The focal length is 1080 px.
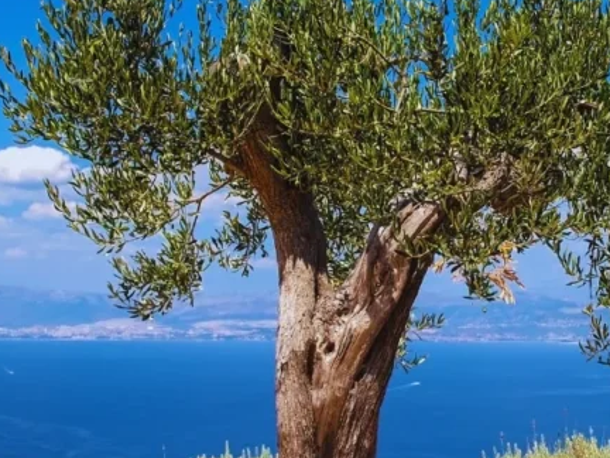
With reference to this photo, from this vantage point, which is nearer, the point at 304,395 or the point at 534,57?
the point at 534,57

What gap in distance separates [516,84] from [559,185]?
1.23m

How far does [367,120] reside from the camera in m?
9.08

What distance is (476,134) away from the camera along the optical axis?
8649 millimetres

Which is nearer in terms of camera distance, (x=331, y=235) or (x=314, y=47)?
(x=314, y=47)

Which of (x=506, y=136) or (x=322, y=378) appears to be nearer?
(x=506, y=136)

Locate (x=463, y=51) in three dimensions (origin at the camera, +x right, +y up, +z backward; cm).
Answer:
(130, 146, -872)

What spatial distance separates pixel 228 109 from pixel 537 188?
2.95 metres

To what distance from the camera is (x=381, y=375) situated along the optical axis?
10.6m

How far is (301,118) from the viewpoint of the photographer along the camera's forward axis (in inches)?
391

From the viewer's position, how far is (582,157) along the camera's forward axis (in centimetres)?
938

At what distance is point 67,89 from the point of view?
9665 mm

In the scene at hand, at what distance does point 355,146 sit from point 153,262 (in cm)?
349

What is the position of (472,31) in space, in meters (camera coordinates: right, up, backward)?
(1.40, 1.66, -8.91)

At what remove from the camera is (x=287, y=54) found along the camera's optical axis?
10.2m

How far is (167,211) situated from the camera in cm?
1033

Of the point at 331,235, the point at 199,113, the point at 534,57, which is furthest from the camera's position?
the point at 331,235

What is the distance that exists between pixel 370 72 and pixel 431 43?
0.60m

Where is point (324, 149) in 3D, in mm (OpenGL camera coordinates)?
(182, 753, -10145)

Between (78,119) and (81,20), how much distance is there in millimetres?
885

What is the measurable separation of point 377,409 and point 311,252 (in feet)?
5.51

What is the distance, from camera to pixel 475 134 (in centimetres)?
868

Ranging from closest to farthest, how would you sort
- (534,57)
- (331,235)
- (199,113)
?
1. (534,57)
2. (199,113)
3. (331,235)
